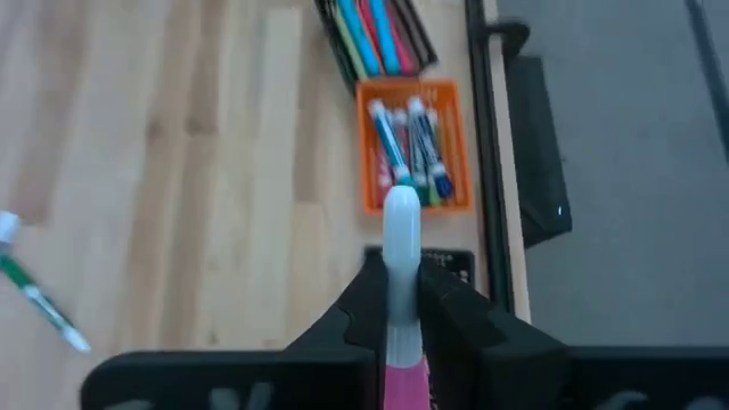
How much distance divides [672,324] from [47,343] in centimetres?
168.8

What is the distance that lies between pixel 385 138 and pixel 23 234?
1.336ft

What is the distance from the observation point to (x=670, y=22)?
5.390 feet

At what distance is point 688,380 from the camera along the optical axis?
3.6 cm

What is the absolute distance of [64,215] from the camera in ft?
1.33

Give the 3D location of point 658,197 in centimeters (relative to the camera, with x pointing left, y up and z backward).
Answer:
(-112.1, 3.4, -140.3)

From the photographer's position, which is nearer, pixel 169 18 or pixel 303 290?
pixel 303 290

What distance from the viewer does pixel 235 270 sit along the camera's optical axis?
0.40 metres

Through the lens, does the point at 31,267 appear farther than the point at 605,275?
No

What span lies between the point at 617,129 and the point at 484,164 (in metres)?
1.37

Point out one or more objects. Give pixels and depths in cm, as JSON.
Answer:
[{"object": "pink-and-white marker", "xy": [400, 273], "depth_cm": 10.1}]

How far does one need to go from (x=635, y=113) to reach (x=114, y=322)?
5.994ft

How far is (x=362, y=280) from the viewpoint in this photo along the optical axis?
0.09m

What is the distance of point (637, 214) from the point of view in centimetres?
137.8

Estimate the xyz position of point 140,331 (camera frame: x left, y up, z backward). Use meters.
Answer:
(0.234, -0.130, -0.381)

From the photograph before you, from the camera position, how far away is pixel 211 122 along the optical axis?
17.50 inches

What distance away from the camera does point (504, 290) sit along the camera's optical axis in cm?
40.2

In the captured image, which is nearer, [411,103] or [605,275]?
[411,103]
